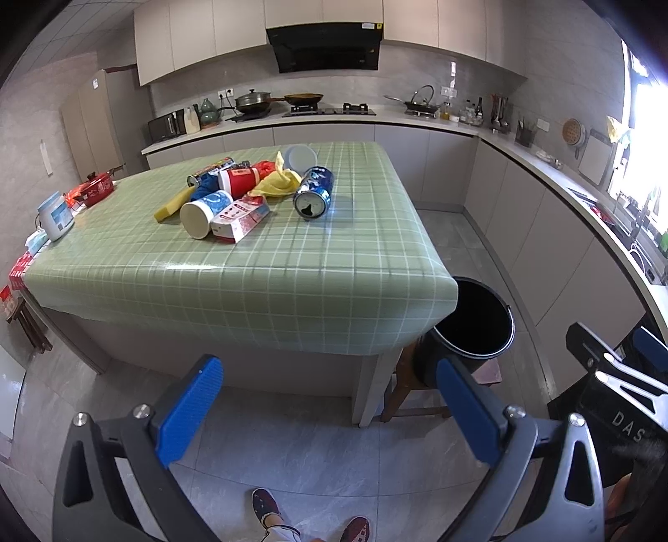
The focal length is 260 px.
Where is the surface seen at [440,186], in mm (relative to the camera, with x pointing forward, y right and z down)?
(1896, 959, -828)

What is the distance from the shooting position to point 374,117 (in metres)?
1.547

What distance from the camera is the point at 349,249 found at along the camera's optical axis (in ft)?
1.162

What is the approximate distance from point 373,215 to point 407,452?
0.930 meters

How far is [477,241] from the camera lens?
1.753m

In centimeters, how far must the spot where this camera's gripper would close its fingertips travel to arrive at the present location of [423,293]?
22.4

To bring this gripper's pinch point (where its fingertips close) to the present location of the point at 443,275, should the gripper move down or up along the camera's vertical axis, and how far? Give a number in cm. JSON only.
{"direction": "up", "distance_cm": 4.7}

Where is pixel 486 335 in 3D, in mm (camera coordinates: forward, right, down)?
(567, 418, 134)

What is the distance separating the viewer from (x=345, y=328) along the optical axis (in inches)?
13.81

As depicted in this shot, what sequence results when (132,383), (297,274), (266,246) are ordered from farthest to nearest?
1. (132,383)
2. (266,246)
3. (297,274)

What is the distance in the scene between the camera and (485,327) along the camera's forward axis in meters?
0.575

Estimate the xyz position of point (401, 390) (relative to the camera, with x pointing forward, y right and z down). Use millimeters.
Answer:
(676, 215, 307)

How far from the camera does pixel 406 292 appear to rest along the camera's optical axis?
31.5 cm

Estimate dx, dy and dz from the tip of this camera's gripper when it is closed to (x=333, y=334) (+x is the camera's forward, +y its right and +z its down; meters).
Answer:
(0.232, 0.010, 0.037)

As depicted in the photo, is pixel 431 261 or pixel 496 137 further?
pixel 496 137

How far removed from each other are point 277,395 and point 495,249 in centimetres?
168.7

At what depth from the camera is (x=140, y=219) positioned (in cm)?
48.4

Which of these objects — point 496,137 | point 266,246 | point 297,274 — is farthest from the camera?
point 496,137

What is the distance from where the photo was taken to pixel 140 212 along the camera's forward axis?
51.5cm

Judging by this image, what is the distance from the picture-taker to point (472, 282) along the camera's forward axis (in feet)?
1.872

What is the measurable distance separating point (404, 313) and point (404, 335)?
5.5 centimetres

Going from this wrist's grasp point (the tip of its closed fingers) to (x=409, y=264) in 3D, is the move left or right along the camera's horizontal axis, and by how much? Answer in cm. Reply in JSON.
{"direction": "right", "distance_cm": 11.1}

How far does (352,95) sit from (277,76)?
0.707 m

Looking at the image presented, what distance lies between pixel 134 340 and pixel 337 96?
2.353 meters

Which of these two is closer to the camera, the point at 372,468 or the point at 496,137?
the point at 372,468

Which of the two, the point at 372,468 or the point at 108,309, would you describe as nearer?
the point at 108,309

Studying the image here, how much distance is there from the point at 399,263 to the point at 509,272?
59.78 inches
